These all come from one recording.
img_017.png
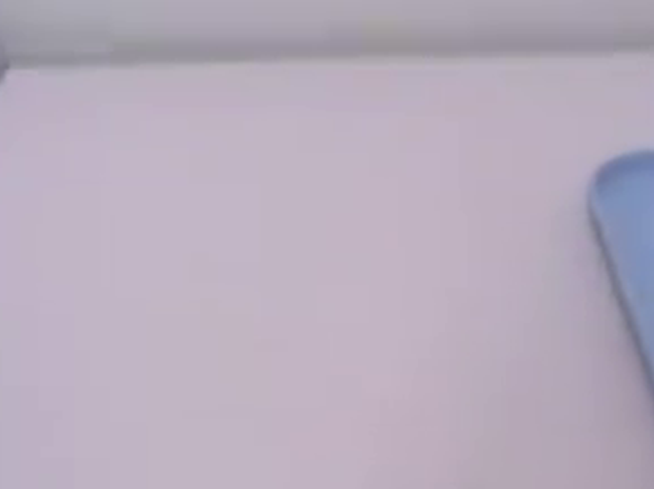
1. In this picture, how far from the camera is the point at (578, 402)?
311 mm
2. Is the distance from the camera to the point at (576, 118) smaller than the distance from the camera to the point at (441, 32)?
yes
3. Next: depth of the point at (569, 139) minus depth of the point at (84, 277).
65 mm
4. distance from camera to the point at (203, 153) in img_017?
444 mm
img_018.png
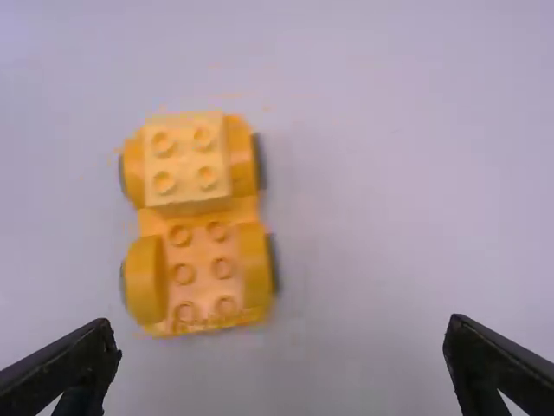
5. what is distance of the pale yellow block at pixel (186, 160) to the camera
135 mm
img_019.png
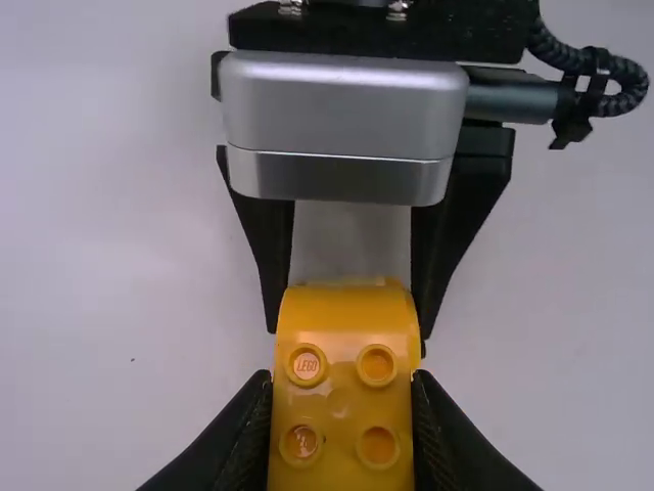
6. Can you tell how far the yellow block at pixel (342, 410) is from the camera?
86 mm
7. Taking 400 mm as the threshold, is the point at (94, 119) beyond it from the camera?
no
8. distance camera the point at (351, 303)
101 mm
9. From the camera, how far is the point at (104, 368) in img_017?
334 mm
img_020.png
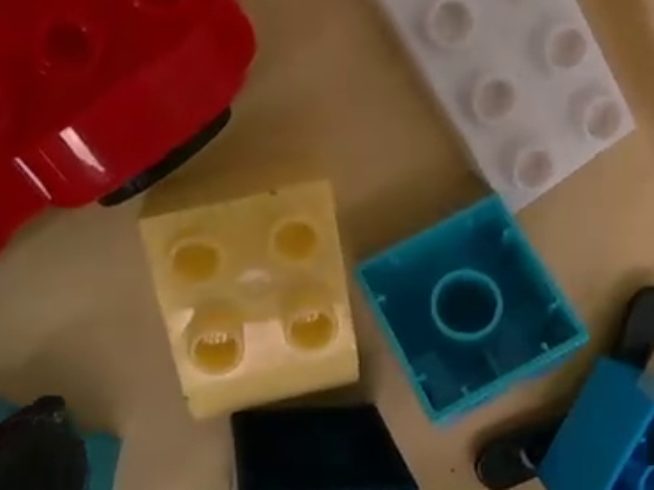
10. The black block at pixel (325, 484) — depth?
130 mm
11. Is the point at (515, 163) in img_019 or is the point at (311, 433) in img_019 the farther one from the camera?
the point at (515, 163) in img_019
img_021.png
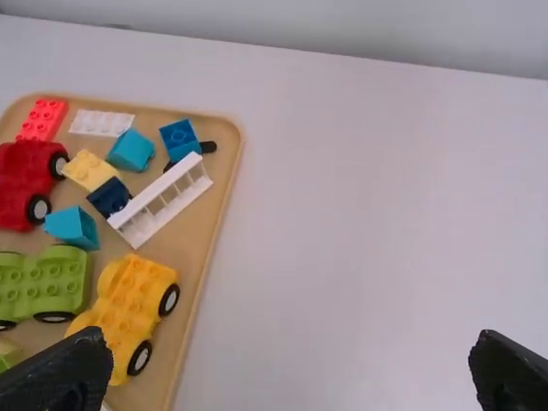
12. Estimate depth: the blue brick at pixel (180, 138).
383 mm
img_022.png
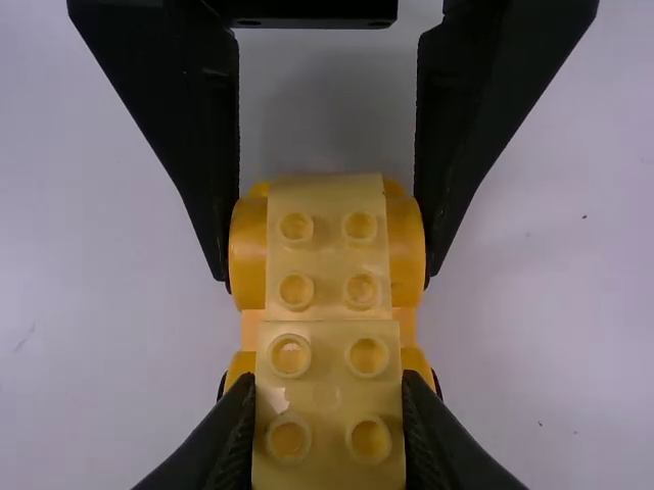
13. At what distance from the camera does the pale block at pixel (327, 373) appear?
85 mm
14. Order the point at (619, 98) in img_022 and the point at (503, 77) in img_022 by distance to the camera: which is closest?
the point at (503, 77) in img_022
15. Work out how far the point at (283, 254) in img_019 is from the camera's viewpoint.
147 mm
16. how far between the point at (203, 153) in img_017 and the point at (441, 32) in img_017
199 mm
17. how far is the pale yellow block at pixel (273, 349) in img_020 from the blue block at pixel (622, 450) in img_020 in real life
75 mm
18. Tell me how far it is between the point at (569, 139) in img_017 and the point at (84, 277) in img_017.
243 mm
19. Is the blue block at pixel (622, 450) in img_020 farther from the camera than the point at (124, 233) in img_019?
no
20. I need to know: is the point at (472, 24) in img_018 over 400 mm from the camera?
no
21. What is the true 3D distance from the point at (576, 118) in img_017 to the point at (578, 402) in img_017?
196 mm
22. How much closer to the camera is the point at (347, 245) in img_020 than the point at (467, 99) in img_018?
50 mm
